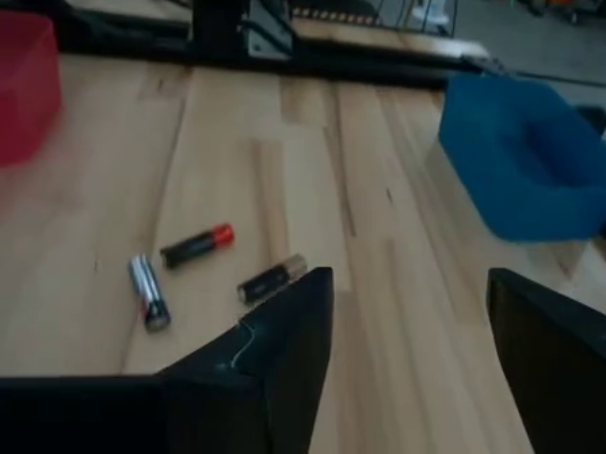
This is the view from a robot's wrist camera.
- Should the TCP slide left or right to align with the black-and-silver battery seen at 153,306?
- left
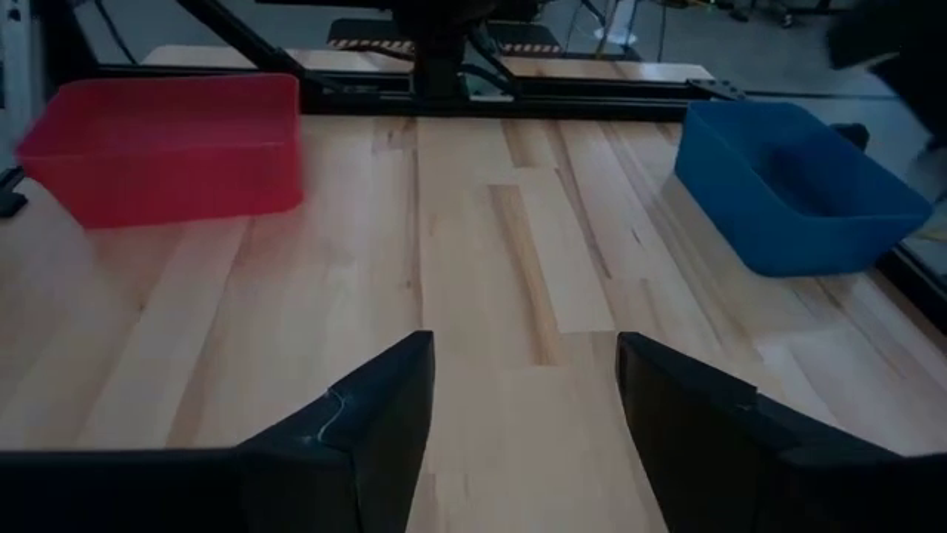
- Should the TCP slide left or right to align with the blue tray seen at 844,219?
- right
